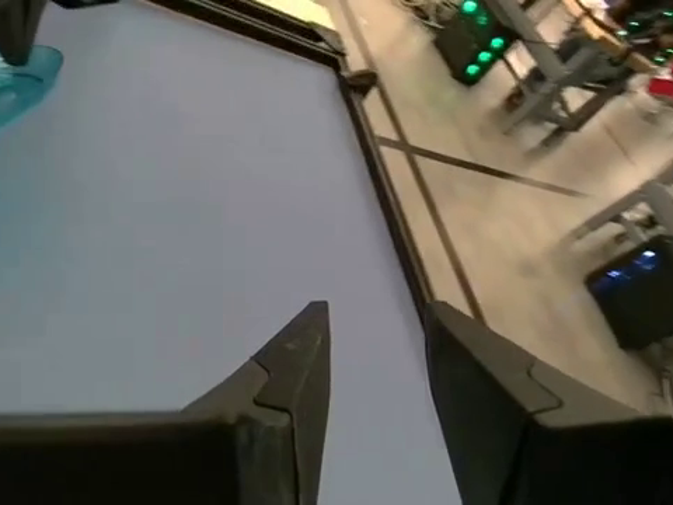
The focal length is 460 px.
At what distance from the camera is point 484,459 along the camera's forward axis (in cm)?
7.4

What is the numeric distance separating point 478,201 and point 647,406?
132.1 centimetres

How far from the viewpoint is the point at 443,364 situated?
0.09 meters

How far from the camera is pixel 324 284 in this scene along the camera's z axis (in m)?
0.48

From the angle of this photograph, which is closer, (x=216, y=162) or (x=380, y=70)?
(x=216, y=162)

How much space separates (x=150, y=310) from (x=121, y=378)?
59mm

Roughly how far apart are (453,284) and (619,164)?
3.40 m

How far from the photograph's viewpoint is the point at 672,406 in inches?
93.46

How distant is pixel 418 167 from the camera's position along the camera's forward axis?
238.9 cm

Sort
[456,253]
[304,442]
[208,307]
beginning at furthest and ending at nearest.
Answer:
[456,253], [208,307], [304,442]

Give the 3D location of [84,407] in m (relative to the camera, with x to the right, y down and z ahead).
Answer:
(-0.171, 0.106, 0.306)

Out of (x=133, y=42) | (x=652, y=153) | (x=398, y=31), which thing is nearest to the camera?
(x=133, y=42)

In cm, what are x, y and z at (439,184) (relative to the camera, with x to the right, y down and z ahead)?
(54.3, -35.8, 240.7)

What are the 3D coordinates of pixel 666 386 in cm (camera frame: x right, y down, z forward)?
(177.8, 72.1, 244.4)

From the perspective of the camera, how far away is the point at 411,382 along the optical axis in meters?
0.47

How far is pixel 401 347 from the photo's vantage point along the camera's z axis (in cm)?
49.3

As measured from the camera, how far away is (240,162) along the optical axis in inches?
20.35

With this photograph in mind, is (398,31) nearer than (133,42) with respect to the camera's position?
No

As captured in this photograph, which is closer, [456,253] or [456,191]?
[456,253]

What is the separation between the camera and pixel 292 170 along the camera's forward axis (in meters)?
0.56

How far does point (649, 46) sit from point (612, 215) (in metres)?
1.37

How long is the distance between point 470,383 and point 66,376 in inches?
12.54

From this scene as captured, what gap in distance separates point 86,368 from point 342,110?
20.30 inches
